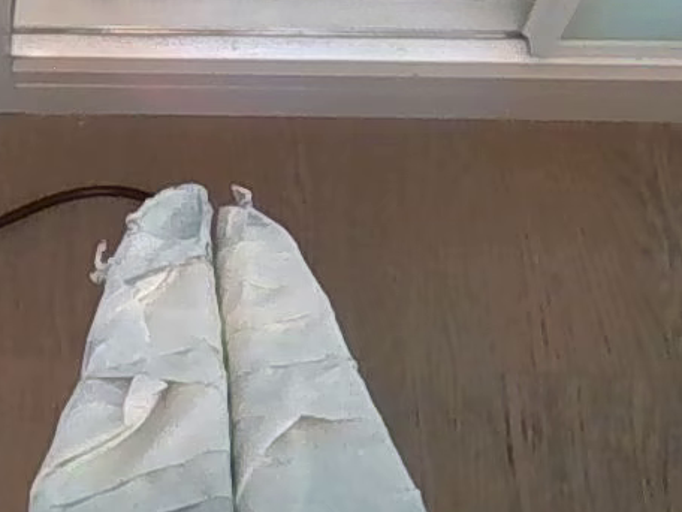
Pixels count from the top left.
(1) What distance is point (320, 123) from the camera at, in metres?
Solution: 0.861
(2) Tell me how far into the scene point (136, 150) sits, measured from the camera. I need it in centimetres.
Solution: 82.2
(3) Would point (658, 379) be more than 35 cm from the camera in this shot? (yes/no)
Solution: Yes.
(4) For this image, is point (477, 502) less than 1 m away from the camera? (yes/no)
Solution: Yes.
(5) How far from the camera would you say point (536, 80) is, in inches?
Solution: 33.4
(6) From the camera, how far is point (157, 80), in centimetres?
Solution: 80.5
